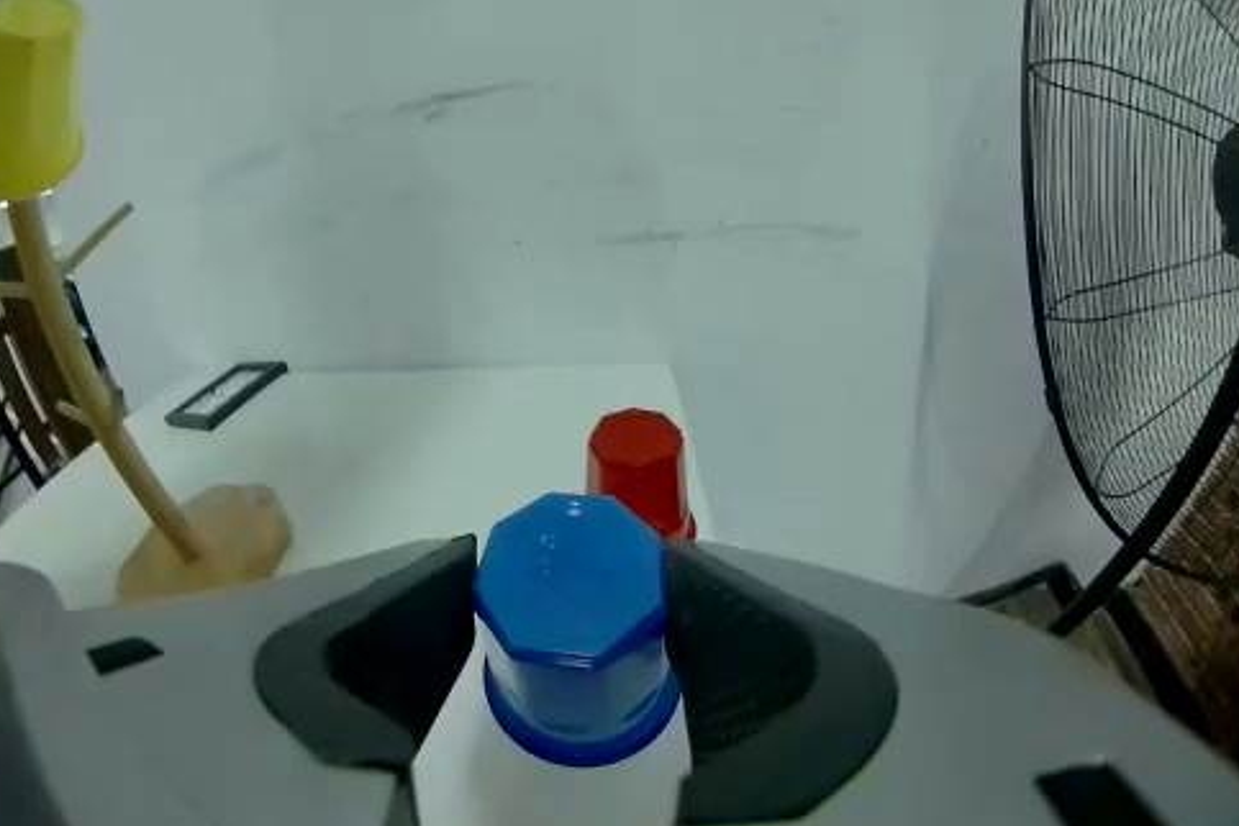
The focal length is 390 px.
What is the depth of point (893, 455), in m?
0.44
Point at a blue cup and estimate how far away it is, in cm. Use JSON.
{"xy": [575, 627], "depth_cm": 7.3}
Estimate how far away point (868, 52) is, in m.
0.25
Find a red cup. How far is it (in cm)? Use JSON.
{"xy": [637, 468], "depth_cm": 17.8}
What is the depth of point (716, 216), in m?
0.35
